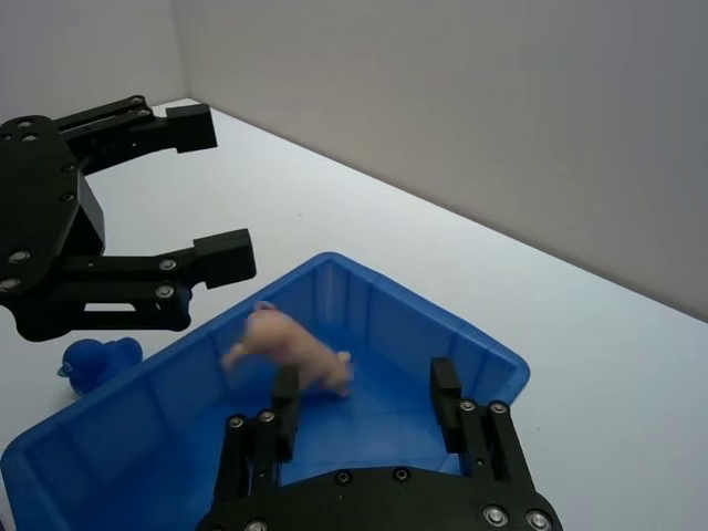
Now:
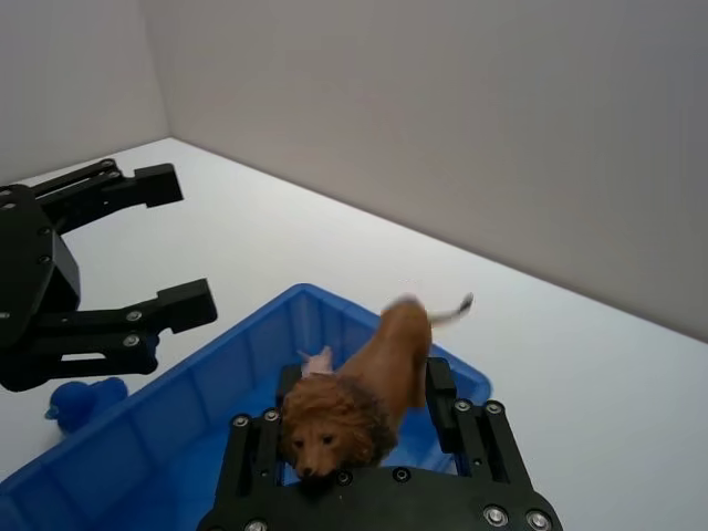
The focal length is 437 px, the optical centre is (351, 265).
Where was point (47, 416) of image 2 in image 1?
[60, 373]
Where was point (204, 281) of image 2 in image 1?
[245, 231]
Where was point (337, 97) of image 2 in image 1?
[368, 61]
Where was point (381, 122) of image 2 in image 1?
[413, 89]
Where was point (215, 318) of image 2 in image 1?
[254, 274]
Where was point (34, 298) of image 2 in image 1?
[57, 240]
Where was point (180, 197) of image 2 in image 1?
[214, 144]
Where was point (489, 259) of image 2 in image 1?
[518, 240]
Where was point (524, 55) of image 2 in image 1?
[579, 20]
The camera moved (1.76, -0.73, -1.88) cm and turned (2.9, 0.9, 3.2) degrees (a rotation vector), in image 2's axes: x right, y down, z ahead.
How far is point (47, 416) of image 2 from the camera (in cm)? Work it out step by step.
Same point in image 1: (60, 373)
Lens distortion: small
Without the rotation = (60, 373) rotated by (-2.9, -0.9, -3.2) degrees = (53, 415)
Parallax in x = 53 - 47 = 6 px, too small to triangulate
Depth ≈ 31.9 cm
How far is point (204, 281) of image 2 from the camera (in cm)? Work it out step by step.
Same point in image 1: (245, 231)
Lens distortion: small
Without the rotation = (245, 231) rotated by (-2.9, -0.9, -3.2) degrees = (237, 259)
Parallax in x = 237 - 204 = 33 px
Pixels from centre = 237 - 351 = -114 px
Depth = (focal length * move right - pixels from centre * move ahead) / parallax = (437 * 1.76 - (-114) * (-1.88)) / 33 = (769.12 - 214.32) / 33 = 554.8 / 33 = 16.8 cm
